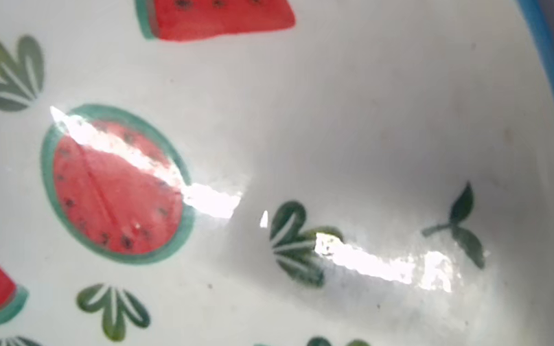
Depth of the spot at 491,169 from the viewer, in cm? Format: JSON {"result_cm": 8.7}
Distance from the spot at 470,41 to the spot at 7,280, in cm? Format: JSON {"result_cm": 13.7}
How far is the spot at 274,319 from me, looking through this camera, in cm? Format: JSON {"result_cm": 12.1}
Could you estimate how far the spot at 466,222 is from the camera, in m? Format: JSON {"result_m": 0.093}
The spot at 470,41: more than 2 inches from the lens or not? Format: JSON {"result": true}
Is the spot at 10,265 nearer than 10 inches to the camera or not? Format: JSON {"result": true}
